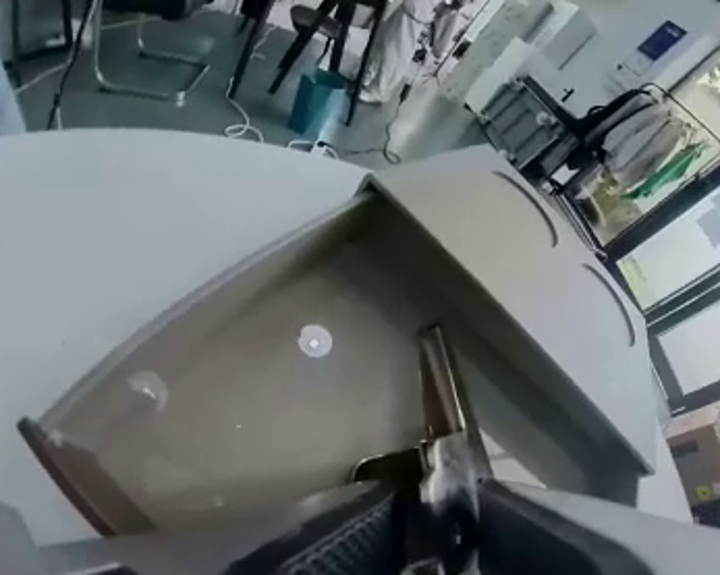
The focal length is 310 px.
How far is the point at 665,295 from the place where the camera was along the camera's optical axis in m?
1.948

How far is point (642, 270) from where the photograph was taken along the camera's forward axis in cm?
218.9

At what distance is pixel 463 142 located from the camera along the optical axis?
9.000ft

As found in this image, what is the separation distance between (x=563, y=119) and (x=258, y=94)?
267.2 centimetres

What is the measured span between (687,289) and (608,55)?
2688 mm

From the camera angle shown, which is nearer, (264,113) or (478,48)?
(264,113)

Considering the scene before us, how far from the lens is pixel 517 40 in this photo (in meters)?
2.916

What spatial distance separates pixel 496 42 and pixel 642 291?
3434 mm

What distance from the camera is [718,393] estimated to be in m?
1.366

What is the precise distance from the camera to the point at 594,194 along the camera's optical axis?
2814mm

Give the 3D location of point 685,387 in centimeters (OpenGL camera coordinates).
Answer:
(270.4, -78.8, -164.1)

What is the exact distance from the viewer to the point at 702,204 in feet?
5.562

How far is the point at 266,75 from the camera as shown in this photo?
74.80 inches

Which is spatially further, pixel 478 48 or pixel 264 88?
pixel 478 48

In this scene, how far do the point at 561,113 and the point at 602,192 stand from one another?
996 millimetres

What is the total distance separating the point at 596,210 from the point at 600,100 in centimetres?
120.8

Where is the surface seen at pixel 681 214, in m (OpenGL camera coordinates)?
(2.793, 0.776, -1.870)

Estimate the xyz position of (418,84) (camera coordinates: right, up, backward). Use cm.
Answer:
(55.4, 232.6, -326.1)

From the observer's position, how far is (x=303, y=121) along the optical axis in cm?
154.7

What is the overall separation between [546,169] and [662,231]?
1.363 m
